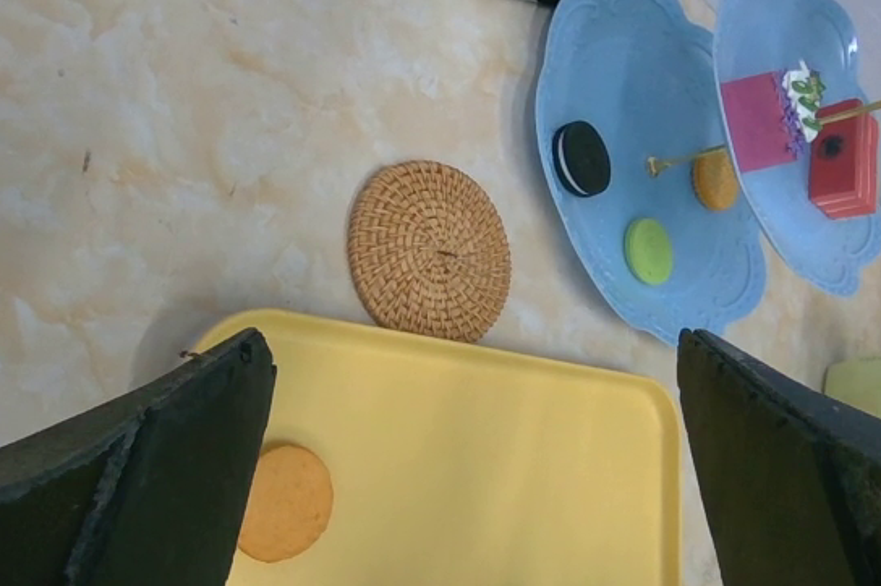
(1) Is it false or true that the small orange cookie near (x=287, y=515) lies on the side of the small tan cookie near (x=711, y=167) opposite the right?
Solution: True.
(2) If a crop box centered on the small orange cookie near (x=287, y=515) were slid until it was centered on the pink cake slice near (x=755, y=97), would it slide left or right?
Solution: Right.
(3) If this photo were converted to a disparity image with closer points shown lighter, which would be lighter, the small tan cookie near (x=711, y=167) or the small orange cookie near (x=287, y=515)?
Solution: The small orange cookie.
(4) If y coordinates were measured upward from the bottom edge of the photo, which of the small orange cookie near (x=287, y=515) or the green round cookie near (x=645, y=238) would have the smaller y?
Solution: The small orange cookie.
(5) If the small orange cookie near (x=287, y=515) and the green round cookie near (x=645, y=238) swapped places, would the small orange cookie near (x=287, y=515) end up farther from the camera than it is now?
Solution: Yes.
